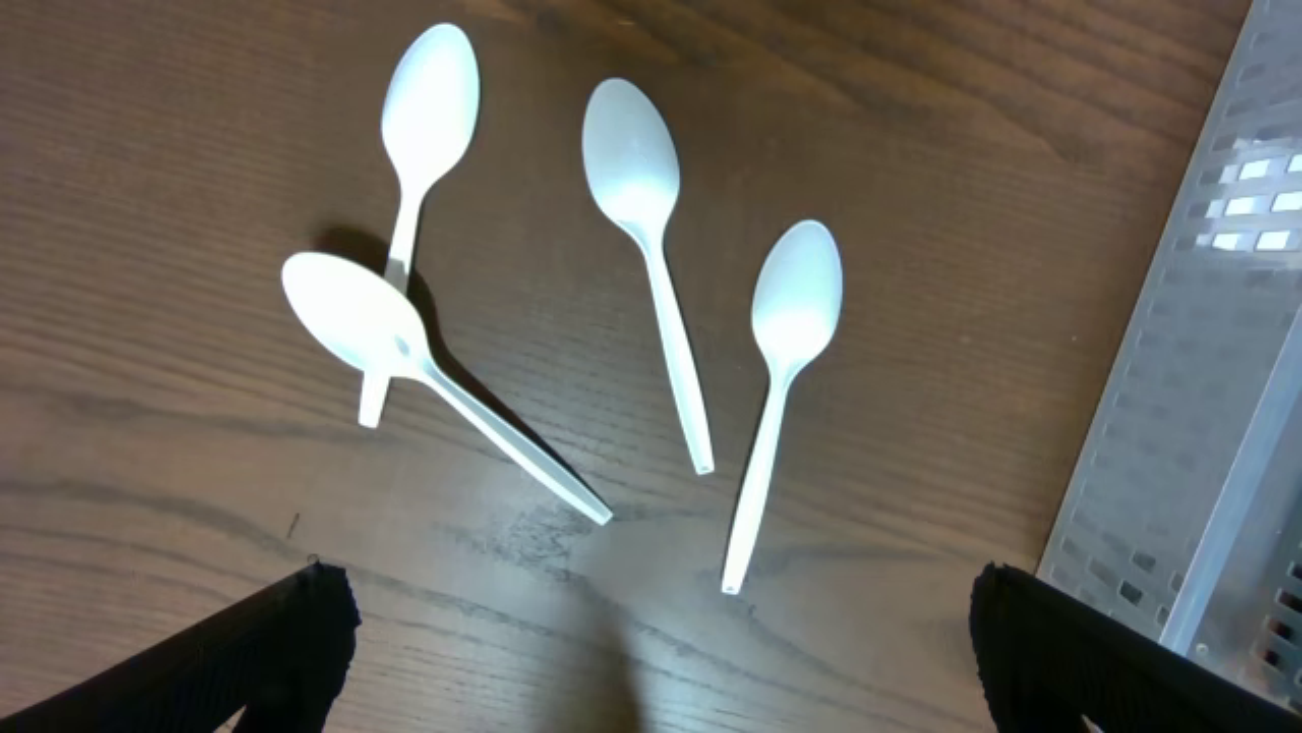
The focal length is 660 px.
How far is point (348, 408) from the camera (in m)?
0.286
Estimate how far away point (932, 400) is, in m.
0.290
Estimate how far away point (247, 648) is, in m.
0.073
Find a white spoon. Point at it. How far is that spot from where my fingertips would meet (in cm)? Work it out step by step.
Where the fingertips would meet: pixel (648, 602), depth ≈ 9.5 cm
White spoon: pixel (631, 159), depth ≈ 26.6 cm
Ahead = object depth - fingertip depth = 26.6 - 9.5 = 17.1 cm
Right of the fingertips ≈ -0.9 cm
Down from the fingertips ≈ -11.7 cm
Total distance = √(ahead² + right² + down²) = √(17.1² + (-0.9)² + (-11.7)²) = 20.7 cm
